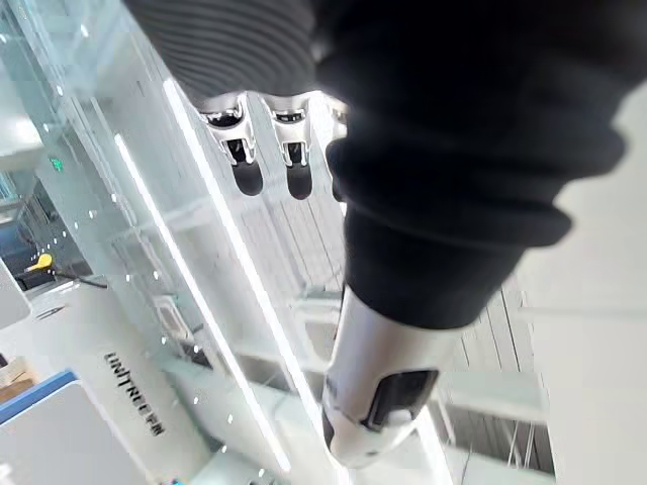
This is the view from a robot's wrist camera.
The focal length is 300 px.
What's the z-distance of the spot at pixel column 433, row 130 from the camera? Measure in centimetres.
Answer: 4.6 centimetres
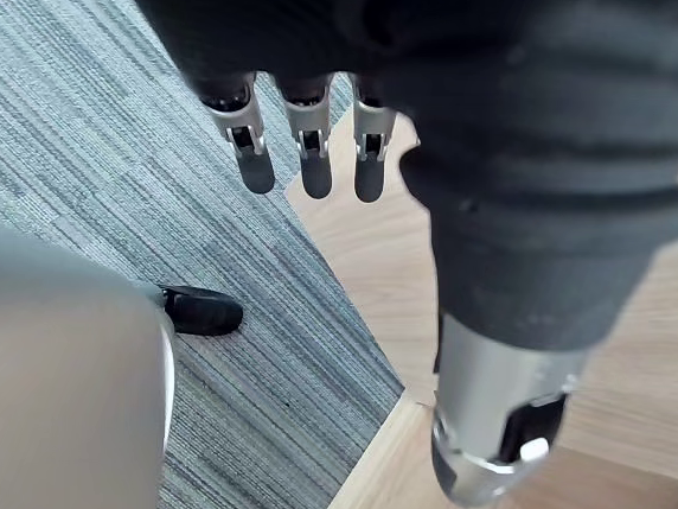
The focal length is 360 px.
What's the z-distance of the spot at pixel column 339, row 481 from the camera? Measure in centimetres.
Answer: 60.4 centimetres
